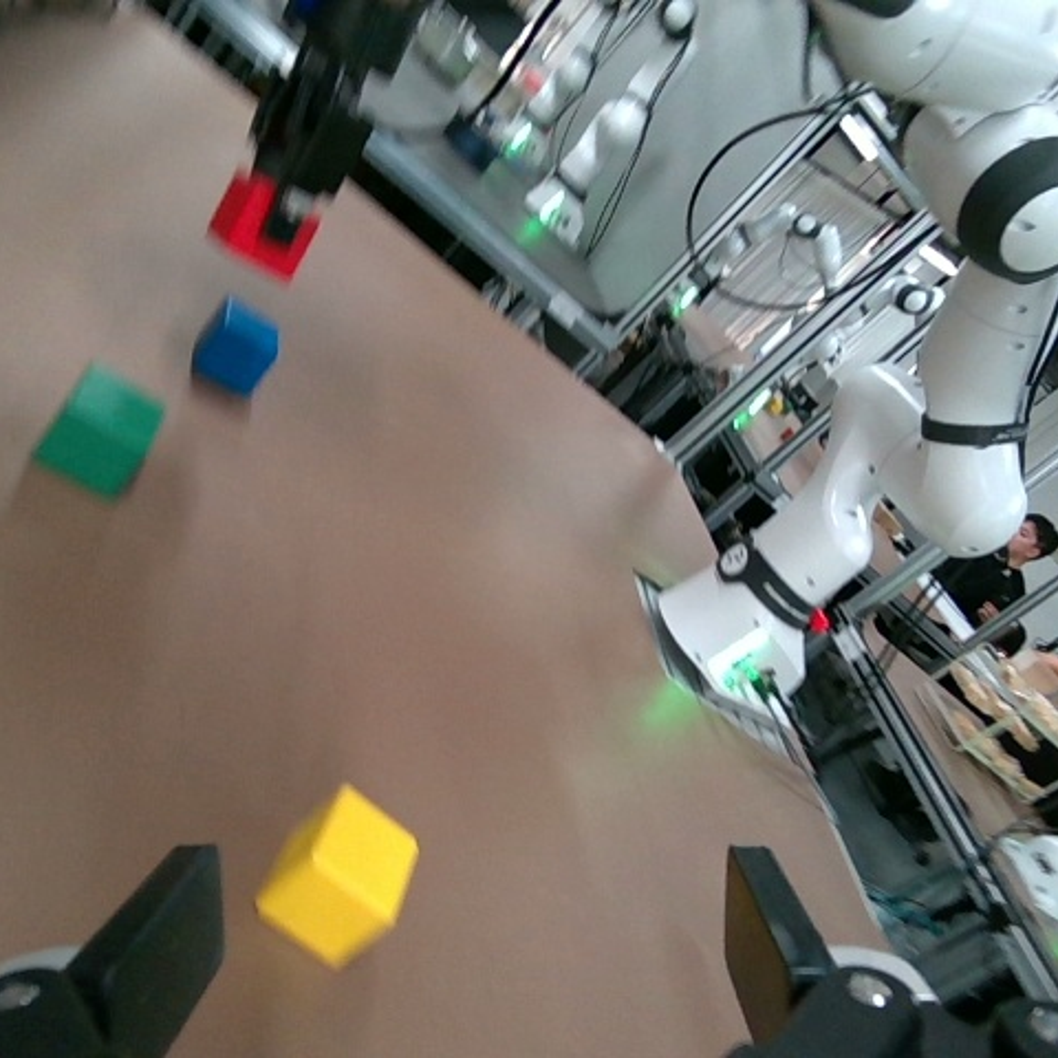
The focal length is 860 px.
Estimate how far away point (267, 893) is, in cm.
40.1
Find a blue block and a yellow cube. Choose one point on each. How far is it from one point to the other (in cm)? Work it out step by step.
Blue block: at (232, 347), depth ~ 67.9 cm
Yellow cube: at (338, 873), depth ~ 38.7 cm
Offset across the image ~ 34.0 cm
Depth offset = 67.9 - 38.7 = 29.2 cm
Straight-line distance = sqrt(offset across the image**2 + depth offset**2) = sqrt(34.0**2 + 29.2**2) = 44.8 cm
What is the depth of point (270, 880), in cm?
40.9
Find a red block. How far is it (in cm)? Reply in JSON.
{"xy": [261, 219], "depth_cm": 55.7}
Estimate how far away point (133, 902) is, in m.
0.126
